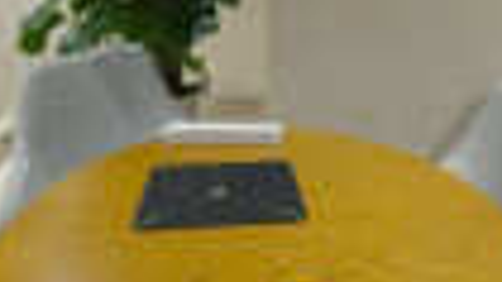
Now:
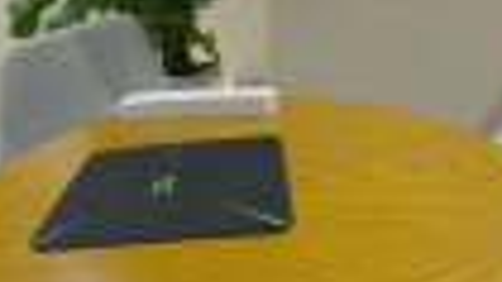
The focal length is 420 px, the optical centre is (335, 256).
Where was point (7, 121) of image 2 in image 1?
[34, 134]
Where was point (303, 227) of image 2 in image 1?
[313, 218]
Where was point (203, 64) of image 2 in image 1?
[192, 84]
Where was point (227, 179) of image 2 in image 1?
[260, 189]
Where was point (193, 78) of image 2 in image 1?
[185, 98]
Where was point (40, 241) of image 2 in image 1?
[138, 224]
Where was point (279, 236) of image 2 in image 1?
[300, 223]
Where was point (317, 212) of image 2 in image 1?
[321, 210]
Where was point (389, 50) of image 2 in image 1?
[361, 87]
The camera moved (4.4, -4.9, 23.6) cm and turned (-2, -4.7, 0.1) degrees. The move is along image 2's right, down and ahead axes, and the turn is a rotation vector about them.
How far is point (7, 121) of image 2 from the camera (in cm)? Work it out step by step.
In image 1: (34, 134)
Lens distortion: too large to triangulate
Depth ≈ 82.3 cm
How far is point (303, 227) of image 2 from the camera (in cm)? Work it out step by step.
In image 1: (313, 218)
Lens distortion: small
Without the rotation = (313, 218) rotated by (2, 4.7, -0.1) degrees = (347, 203)
Shift in x = 347 − 303 = 44 px
Pixels from centre = 347 − 335 = 12 px
Depth = (focal length × move right − pixels from centre × move ahead) / shift = (420 × 4.4 − 12 × 23.6) / 44 = (1848 − 283.2) / 44 = 1564.8 / 44 = 35.6 cm
